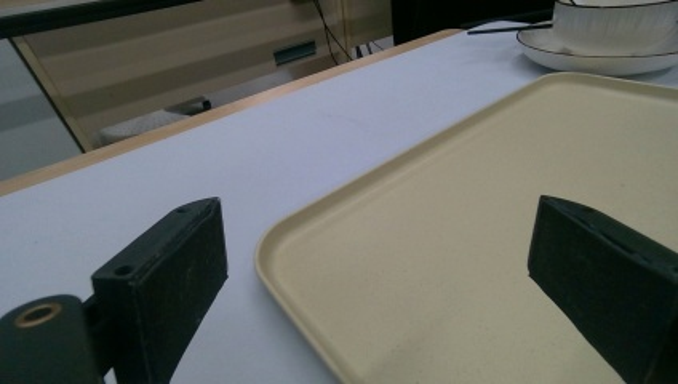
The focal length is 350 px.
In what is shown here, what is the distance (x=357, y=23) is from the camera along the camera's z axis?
1514 millimetres

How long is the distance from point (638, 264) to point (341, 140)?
0.27 meters

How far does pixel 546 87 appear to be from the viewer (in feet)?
1.18

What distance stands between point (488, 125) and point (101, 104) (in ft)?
4.17

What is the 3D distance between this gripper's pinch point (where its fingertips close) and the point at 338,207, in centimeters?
12.6

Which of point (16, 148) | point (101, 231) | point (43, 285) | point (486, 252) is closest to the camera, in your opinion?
point (486, 252)

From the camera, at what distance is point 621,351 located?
6.9 cm

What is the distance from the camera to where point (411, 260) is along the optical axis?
0.20 m

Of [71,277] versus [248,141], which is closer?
[71,277]

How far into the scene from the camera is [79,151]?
1137mm

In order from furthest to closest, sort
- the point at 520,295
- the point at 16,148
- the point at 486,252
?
the point at 16,148 > the point at 486,252 > the point at 520,295

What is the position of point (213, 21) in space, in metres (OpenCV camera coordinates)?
(-0.443, -0.601, 1.215)

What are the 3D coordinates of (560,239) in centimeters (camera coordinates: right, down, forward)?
(5.4, 1.1, 8.4)

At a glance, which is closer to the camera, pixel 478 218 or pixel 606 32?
pixel 478 218

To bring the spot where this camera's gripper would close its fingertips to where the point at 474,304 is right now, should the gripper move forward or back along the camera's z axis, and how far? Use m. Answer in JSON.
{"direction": "forward", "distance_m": 0.056}

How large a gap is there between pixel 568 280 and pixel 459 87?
35.2cm

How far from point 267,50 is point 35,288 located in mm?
1322

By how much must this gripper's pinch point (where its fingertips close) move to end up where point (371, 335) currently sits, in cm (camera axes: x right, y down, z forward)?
(0.6, 6.0, 5.0)

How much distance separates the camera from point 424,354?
0.502 ft

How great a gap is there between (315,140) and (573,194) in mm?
211

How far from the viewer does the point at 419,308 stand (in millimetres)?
172

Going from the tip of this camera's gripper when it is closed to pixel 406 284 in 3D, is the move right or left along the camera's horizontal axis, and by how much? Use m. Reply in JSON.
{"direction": "right", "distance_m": 0.026}

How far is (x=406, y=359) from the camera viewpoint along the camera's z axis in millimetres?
152

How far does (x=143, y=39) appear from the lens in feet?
3.70

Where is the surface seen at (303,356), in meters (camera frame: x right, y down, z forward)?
(-0.017, 0.076, 0.161)

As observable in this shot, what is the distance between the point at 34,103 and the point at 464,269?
1.32 meters

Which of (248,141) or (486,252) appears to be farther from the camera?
(248,141)
